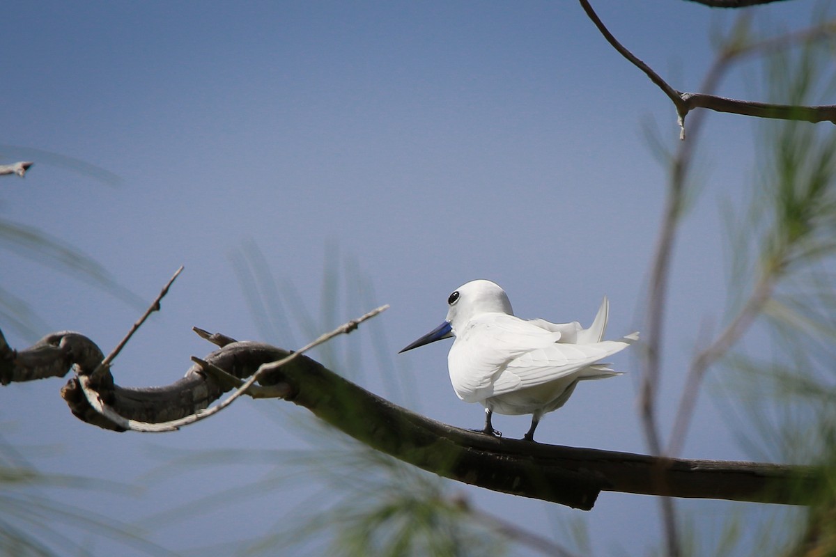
* **the white bird at pixel (517, 355) camera depth:** 108 centimetres
